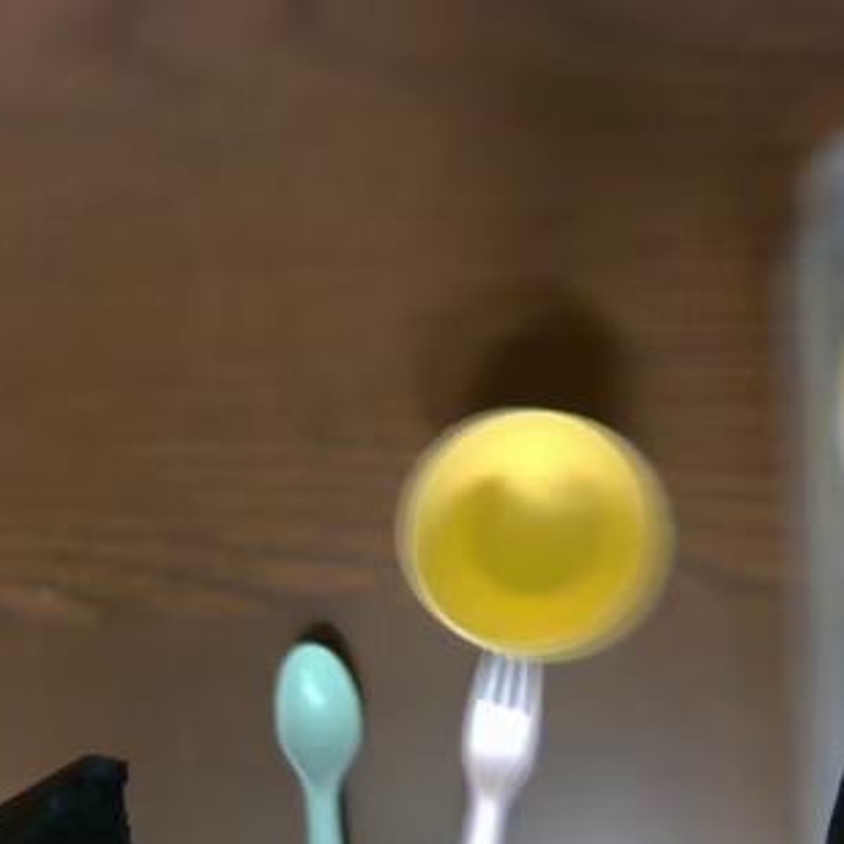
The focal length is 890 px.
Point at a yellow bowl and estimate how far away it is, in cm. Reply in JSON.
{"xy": [531, 523], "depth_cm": 28.8}
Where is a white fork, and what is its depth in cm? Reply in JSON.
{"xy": [501, 736], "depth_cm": 34.8}
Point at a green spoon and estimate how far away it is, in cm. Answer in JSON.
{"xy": [318, 722], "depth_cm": 35.1}
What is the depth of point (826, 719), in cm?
34.1
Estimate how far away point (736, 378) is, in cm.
35.0
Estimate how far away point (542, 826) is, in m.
0.349
